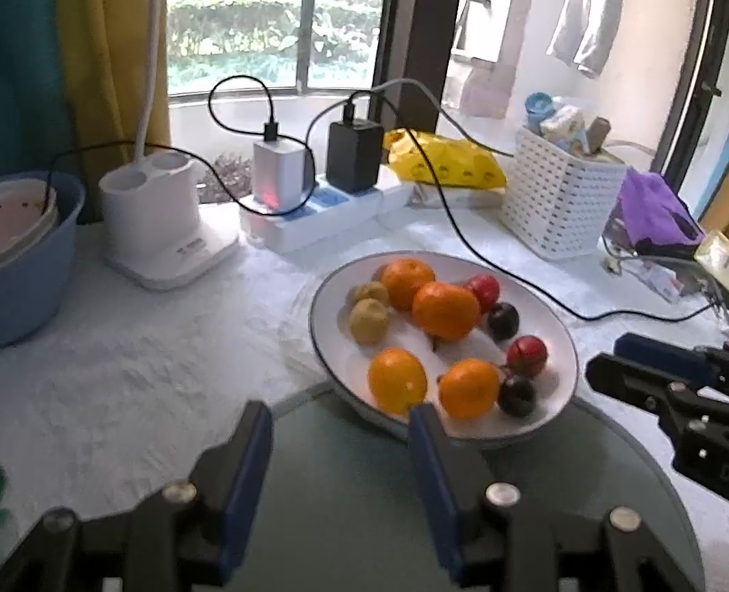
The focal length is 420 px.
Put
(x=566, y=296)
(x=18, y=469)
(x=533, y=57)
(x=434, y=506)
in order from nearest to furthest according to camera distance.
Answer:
(x=434, y=506)
(x=18, y=469)
(x=566, y=296)
(x=533, y=57)

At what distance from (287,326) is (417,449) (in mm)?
193

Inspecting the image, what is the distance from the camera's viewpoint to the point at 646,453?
0.228 meters

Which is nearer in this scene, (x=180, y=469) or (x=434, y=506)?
(x=434, y=506)

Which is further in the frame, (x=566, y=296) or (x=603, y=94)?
(x=603, y=94)

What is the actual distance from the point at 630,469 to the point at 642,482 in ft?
0.044

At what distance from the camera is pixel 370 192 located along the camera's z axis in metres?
0.410

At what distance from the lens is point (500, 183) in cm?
45.8

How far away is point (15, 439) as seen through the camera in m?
0.168

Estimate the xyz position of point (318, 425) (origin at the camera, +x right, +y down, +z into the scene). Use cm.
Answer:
(-2.5, 7.1, 22.3)

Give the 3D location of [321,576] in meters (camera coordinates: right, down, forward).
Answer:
(-0.017, 0.125, 0.157)

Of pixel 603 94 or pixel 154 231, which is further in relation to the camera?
pixel 603 94

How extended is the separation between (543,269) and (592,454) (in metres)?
0.208

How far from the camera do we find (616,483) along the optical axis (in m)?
0.210

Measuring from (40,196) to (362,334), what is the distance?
0.259 metres

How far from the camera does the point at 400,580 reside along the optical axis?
6.27 inches

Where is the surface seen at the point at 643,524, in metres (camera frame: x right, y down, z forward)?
(0.059, 0.046, 0.063)

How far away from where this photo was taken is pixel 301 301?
307mm

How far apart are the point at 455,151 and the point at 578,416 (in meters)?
0.306

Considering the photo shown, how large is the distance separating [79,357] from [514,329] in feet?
0.971

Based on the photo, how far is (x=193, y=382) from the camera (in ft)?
0.766

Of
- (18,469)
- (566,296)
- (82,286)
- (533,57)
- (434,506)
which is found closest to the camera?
(434,506)

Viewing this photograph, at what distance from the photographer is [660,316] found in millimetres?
358
